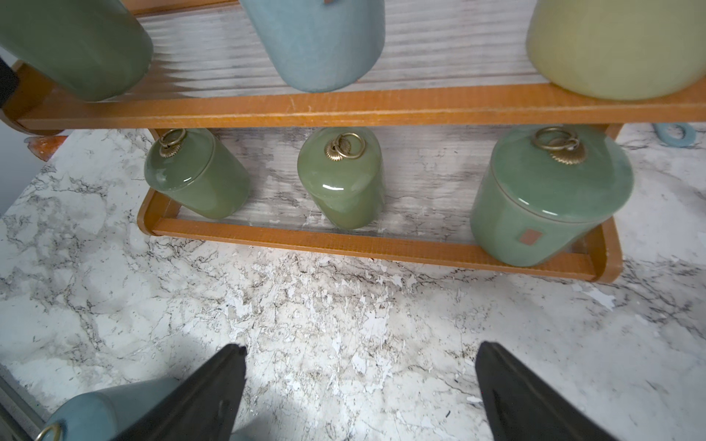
1. Please estimate how far the pale blue canister seen at (322, 39) lies ahead of the gripper tips along its pointing axis. Reply in plain English.
Looks like 8.6cm.
2. How far ahead of the fingertips, along the approach axis, is the green canister seen at (339, 162)? Reply in plain English.
13.2cm ahead.
3. In this camera frame, is the green canister seen at (339, 162) above or below where the gripper is pointing, i.e. should it move up or down? Reply in plain English.
Shift up, then it points at the green canister seen at (339, 162).
4. The pale blue canister seen at (322, 39) left of the gripper? Reply YES or NO.
YES
5. How far sideways must you move the gripper to be aligned with the green canister seen at (339, 162)? Reply in plain English.
Best guess: 1.4cm left.
